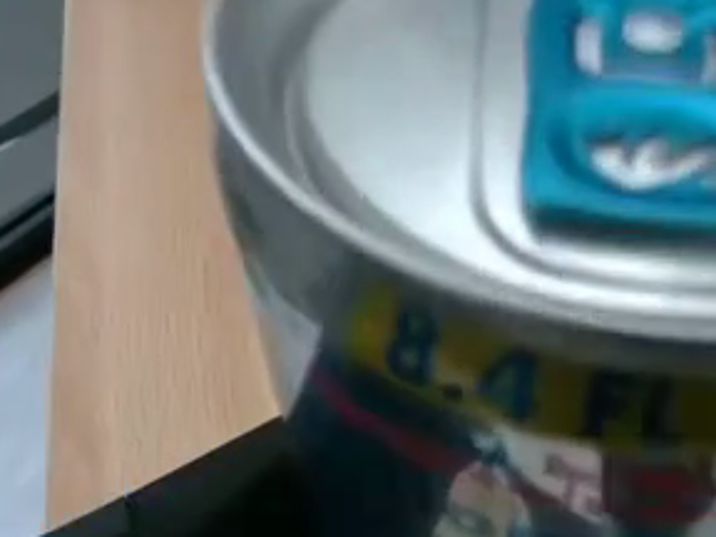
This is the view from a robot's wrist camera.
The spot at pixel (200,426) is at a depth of 19.1cm.
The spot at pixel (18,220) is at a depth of 44.9cm.
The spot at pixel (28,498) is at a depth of 35.0cm.
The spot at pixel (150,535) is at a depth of 7.2cm.
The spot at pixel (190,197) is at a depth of 24.7cm.
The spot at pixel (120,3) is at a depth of 32.6cm.
